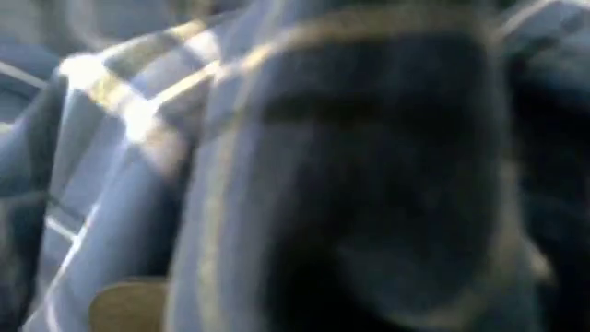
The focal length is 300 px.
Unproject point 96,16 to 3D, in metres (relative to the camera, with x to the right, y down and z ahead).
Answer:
(-0.198, -0.150, 0.289)

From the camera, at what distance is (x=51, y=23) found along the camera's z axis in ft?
0.934

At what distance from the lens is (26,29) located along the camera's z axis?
282mm

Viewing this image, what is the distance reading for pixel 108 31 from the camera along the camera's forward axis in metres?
0.291

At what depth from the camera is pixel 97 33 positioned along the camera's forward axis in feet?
0.949

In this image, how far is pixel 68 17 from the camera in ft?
0.941

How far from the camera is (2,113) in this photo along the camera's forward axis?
0.277m

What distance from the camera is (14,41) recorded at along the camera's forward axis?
281 mm

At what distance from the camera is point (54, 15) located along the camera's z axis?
11.24 inches

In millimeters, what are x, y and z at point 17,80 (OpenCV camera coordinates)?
(-266, -84, 280)

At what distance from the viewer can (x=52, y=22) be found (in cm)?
28.5
